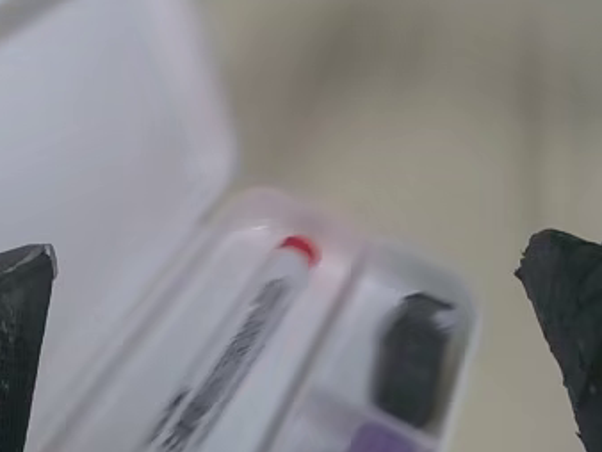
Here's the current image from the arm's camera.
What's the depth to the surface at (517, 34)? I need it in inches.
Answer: 15.0 inches.
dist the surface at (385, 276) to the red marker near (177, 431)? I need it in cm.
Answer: Estimated: 9.0 centimetres.
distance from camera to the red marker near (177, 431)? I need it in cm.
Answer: 18.2 centimetres from the camera.
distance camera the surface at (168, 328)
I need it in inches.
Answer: Roughly 8.0 inches from the viewpoint.
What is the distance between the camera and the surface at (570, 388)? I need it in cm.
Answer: The surface at (570, 388) sits about 9.4 centimetres away.
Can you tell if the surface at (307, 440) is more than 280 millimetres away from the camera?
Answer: Nope
